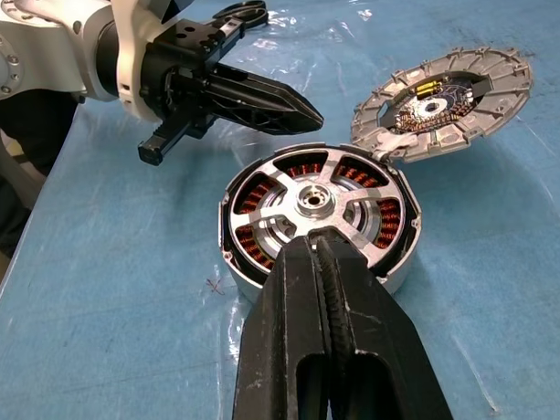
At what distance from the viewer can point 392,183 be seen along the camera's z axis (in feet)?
0.55

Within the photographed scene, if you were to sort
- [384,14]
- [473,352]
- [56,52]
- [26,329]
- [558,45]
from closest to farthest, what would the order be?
[473,352]
[26,329]
[56,52]
[558,45]
[384,14]

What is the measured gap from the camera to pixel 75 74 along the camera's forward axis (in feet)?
0.72

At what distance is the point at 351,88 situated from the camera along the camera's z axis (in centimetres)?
29.0

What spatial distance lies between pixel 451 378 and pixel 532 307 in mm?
51

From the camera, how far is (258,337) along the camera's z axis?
0.06 meters

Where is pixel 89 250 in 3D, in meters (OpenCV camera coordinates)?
(-0.113, 0.024, 0.209)

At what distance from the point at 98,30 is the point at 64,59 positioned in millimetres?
28

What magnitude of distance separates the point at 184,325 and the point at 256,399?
0.13m

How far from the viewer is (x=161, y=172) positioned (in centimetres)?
24.8

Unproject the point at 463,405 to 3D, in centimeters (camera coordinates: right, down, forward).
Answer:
(7.1, 7.5, 13.8)

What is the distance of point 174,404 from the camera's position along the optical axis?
0.487ft

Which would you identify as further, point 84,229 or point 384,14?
point 384,14

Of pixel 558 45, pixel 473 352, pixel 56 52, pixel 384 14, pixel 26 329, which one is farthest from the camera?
pixel 384 14

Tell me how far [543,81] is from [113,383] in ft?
1.09

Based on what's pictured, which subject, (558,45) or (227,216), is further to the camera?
(558,45)

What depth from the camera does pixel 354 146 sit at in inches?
7.17

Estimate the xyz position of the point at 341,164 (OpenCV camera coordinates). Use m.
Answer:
(0.030, -0.022, 0.179)

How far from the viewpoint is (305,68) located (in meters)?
0.32

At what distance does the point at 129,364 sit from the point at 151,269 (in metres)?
0.05

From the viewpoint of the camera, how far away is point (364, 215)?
0.16 m

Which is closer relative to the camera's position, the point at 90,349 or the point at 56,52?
the point at 90,349

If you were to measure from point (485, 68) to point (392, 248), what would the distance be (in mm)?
123
